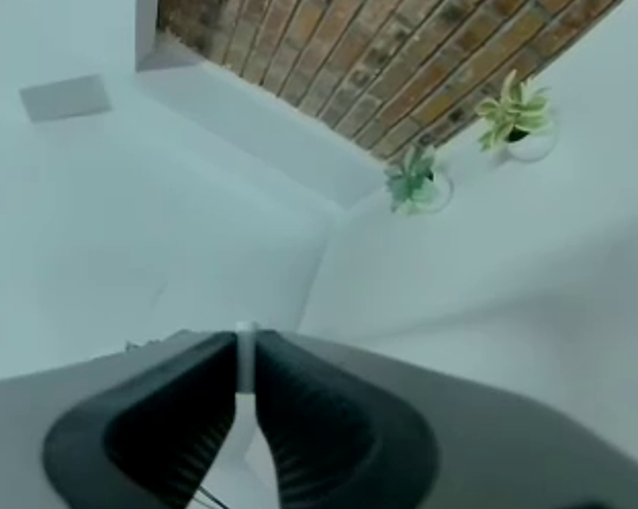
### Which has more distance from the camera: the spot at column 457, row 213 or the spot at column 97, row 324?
the spot at column 97, row 324

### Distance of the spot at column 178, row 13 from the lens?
56.6 centimeters

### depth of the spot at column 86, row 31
47.9 centimeters

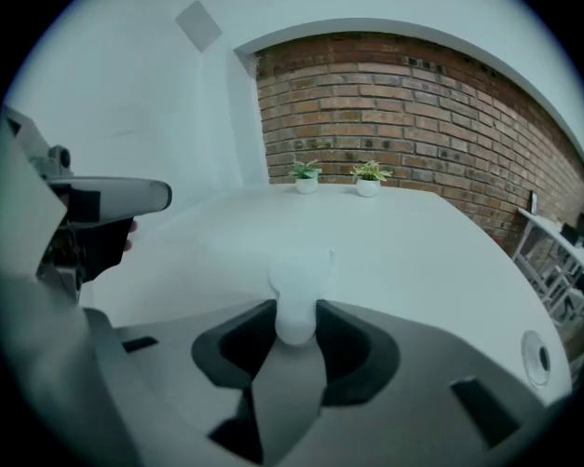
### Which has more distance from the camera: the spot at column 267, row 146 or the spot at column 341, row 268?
the spot at column 267, row 146

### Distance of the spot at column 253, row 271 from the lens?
14.7 centimeters

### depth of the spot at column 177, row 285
14.2 centimeters

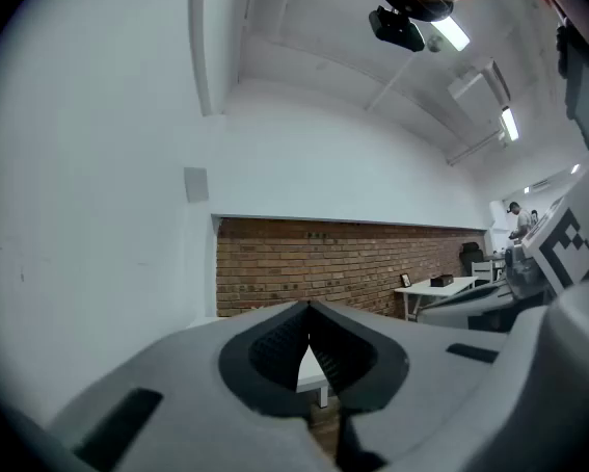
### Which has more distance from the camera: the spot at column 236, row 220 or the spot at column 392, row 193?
the spot at column 392, row 193

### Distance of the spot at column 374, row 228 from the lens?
147.9 centimeters

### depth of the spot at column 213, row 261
107.2 centimeters

